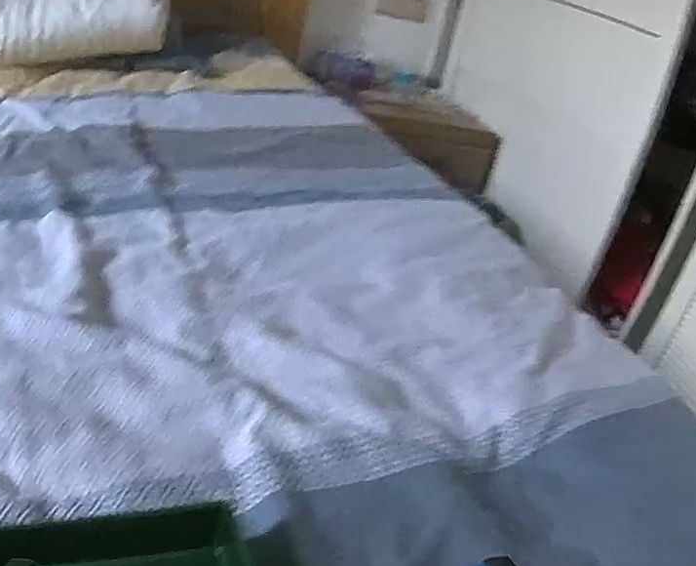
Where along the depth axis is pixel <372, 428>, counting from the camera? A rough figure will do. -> Roughly 0.34 metres
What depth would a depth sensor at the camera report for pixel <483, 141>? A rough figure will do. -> Roughly 1.54 metres
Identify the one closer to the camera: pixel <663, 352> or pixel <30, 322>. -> Pixel <30, 322>
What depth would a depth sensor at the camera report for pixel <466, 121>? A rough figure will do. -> Roughly 1.56 metres
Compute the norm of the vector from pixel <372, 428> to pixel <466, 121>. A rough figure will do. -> Roughly 1.36 metres
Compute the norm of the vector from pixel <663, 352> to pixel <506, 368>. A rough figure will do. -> Roughly 0.95 metres
